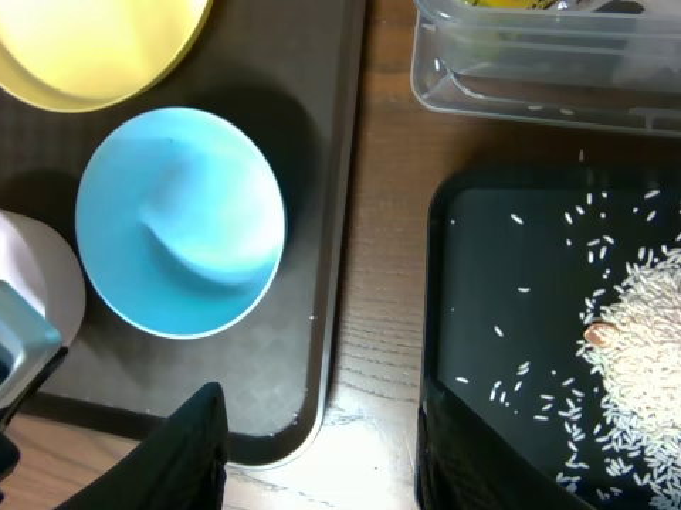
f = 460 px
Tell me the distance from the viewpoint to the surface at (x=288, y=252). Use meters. about 0.274 m
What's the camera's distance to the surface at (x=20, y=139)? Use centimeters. about 29.7 cm
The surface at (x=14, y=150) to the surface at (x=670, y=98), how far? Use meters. about 0.388 m
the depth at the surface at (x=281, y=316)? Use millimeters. about 278 mm
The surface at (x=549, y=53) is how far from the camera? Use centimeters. about 20.6 cm
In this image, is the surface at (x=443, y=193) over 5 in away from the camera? yep
